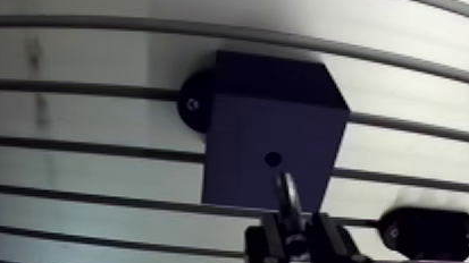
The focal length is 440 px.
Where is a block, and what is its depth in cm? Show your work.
Position in the image: (267, 118)
Endpoints: (210, 127), (340, 141)
Apparent size = √((340 - 210)² + (141 - 127)²) = 131 px
Real size ≈ 7.3 cm
Depth = focal length × real size / apparent size = 440 × 7.3 / 131 = 24.5 cm
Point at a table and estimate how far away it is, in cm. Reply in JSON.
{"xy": [57, 124], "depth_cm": 31.1}
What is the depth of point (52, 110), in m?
0.304
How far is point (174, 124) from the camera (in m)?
0.312
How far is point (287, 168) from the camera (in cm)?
24.9
